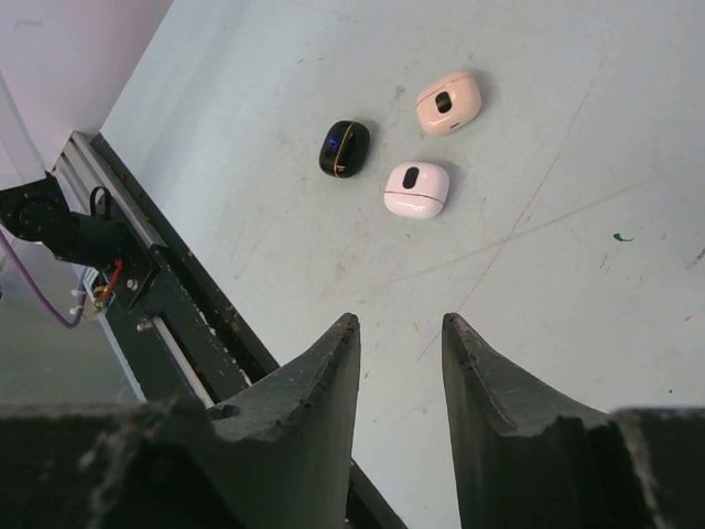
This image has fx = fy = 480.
(1) Pixel (415, 305) is less than 20 cm from camera, true?
a: Yes b: No
Solution: b
(2) Along the camera's viewing axis, how much farther is pixel (56, 224) than pixel (597, 65)?
a: 24 cm b: 13 cm
Solution: a
(3) Please report the distance between the lens and pixel (585, 252).
a: 14 cm b: 30 cm
Solution: b
(4) What distance is there between pixel (618, 280) and pixel (56, 224)?
a: 118 cm b: 82 cm c: 57 cm d: 40 cm
Solution: c
(5) I need to know if pixel (243, 192) is closer than 28 cm to the camera.
a: Yes b: No
Solution: b
(6) What's the camera depth reading for pixel (11, 153)?
a: 76 cm b: 36 cm c: 52 cm
Solution: c
(7) Report the point-to-point distance between pixel (11, 153) and pixel (243, 192).
a: 3 cm b: 11 cm c: 23 cm d: 5 cm
Solution: c
